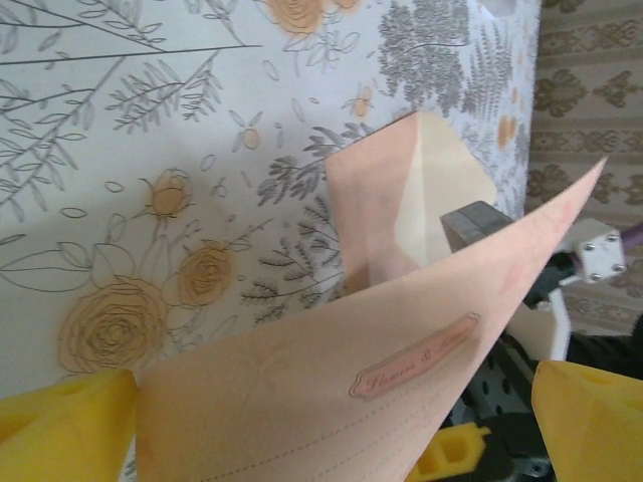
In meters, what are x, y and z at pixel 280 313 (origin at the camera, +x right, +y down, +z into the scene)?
(-0.024, 0.039, 0.214)

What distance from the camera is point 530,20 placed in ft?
1.602

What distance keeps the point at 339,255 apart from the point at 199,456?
0.541 feet

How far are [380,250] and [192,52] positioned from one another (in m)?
0.182

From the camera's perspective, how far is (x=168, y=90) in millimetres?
146

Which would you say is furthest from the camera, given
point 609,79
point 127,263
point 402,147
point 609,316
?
point 609,316

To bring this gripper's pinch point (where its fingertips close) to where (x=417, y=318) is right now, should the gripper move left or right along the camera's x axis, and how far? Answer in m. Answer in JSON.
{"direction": "right", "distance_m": 0.023}

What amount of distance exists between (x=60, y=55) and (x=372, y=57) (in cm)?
17.5

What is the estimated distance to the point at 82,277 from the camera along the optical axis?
13.3 cm

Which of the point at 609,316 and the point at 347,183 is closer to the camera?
the point at 347,183

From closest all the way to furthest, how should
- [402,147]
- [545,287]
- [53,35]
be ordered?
1. [53,35]
2. [545,287]
3. [402,147]

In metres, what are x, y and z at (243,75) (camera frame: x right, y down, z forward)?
(-0.036, -0.073, 0.171)

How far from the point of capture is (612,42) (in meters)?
0.525

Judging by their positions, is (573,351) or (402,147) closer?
(573,351)

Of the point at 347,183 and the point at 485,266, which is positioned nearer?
the point at 485,266

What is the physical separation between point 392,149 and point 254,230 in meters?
0.132

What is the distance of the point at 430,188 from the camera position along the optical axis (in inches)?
13.10

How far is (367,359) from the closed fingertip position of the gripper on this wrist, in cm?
1.2

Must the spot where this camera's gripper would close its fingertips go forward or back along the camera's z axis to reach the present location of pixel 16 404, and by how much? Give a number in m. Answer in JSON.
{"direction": "back", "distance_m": 0.019}

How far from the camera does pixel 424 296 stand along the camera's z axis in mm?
102

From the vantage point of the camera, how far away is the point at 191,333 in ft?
0.561

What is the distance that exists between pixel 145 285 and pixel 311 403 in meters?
0.088

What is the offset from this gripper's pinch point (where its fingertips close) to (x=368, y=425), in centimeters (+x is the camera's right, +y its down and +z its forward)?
(1.0, 1.6, 1.4)

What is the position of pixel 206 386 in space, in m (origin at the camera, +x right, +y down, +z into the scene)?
(-0.028, 0.034, 0.091)

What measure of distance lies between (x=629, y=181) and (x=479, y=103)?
0.336 m

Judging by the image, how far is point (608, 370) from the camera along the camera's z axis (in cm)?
19.4

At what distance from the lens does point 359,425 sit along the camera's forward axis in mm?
106
